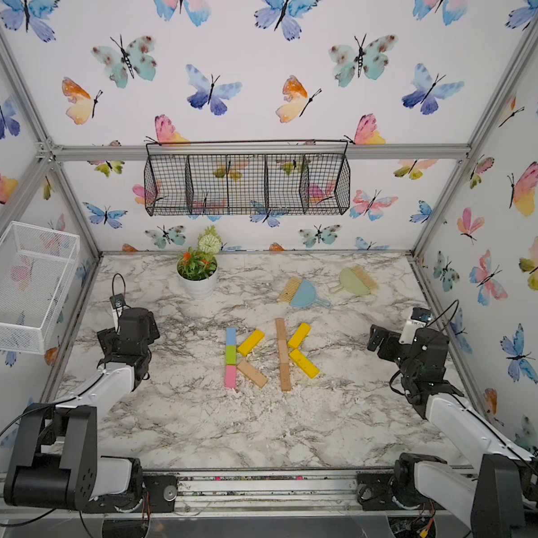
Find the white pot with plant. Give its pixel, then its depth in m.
(197, 267), 0.975 m
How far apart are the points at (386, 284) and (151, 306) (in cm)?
78.7
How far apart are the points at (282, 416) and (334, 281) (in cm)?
49.7
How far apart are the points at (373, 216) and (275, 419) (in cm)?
74.9
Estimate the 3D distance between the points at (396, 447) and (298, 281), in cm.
55.2
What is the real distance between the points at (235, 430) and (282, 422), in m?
0.121
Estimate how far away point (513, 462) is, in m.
0.448
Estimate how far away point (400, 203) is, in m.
1.113
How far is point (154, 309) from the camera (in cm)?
107.8
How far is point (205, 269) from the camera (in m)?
0.984
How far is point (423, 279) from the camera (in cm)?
121.8
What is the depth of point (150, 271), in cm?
118.4
